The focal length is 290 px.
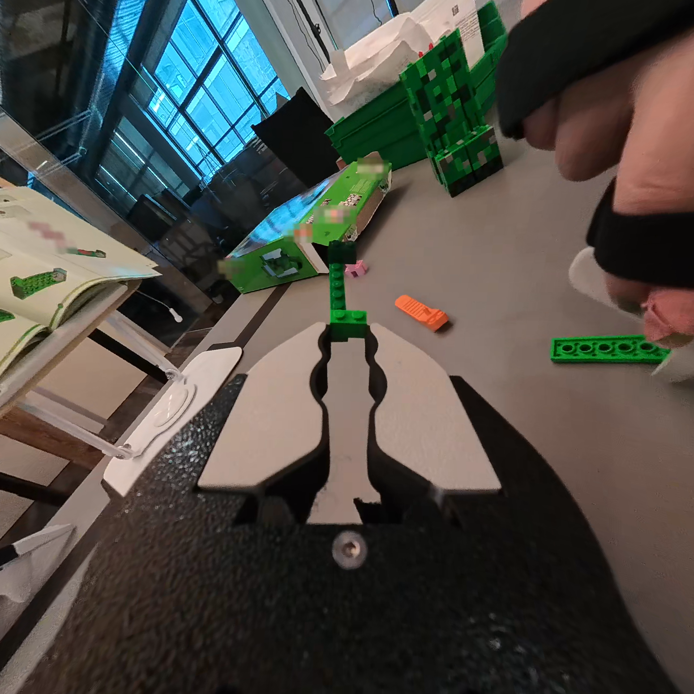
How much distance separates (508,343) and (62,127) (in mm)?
5771

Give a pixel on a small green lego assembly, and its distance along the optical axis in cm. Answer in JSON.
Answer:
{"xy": [340, 300], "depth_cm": 14.6}

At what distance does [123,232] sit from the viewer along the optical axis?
3249 mm

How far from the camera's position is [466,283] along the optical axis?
0.264 m

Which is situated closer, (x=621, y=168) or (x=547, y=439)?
(x=621, y=168)

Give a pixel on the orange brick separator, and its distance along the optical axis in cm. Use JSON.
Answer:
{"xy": [420, 312], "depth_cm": 26.2}

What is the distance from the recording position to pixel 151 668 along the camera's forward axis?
0.038 m

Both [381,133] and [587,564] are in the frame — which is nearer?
[587,564]

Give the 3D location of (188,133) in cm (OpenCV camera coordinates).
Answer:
(-238.4, -319.7, 436.9)

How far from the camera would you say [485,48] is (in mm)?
535

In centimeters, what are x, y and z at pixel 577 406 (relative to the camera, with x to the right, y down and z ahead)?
(12.2, 3.1, 15.4)

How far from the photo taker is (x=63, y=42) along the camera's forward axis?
312.3 cm

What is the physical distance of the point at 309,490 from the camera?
0.074 meters

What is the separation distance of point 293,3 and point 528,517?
4723 mm

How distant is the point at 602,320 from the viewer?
175 mm

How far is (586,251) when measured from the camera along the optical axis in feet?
0.398

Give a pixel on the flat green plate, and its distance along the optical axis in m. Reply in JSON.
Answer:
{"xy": [604, 350], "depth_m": 0.162}

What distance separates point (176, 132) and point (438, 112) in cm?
559.4

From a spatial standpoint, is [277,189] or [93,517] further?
[277,189]

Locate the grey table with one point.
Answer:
(526,432)

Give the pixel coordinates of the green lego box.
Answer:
[300, 248]
